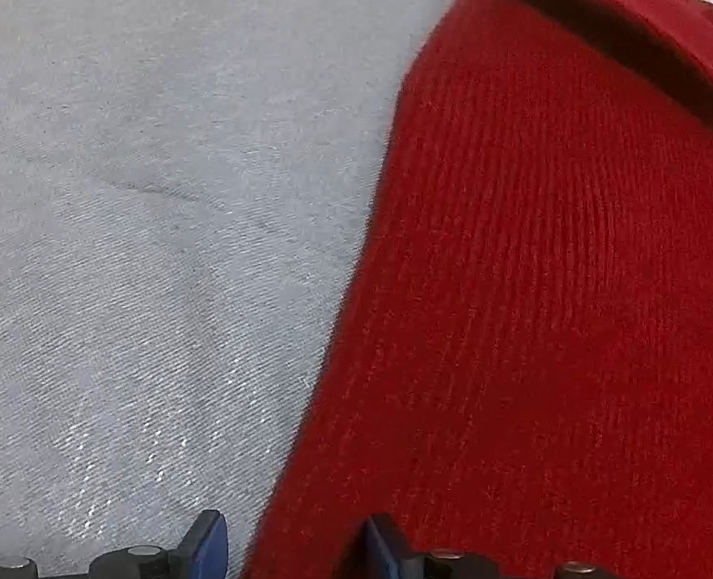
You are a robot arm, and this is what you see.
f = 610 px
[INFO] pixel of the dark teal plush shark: not in the image
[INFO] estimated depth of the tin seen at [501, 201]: not in frame
[INFO] nearest pick (the point at [496, 5], the dark red knitted garment seen at [600, 291]): the dark red knitted garment seen at [600, 291]
